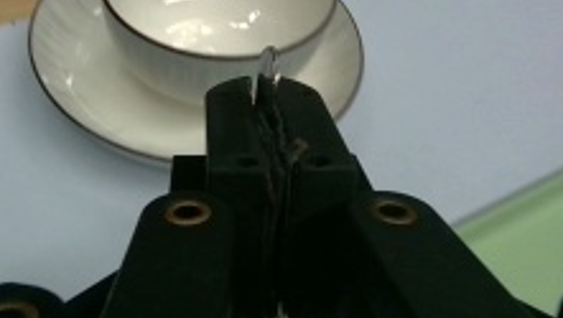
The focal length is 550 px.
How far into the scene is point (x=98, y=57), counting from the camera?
It's roughly 298 millimetres from the lens.
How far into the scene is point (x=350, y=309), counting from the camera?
It's roughly 81 millimetres from the lens.
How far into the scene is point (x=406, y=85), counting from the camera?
It's roughly 344 millimetres from the lens.
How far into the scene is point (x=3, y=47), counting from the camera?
It's roughly 304 millimetres from the lens.
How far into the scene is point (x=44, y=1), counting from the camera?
It's roughly 286 millimetres from the lens.
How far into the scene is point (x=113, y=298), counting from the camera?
It's roughly 58 millimetres from the lens.
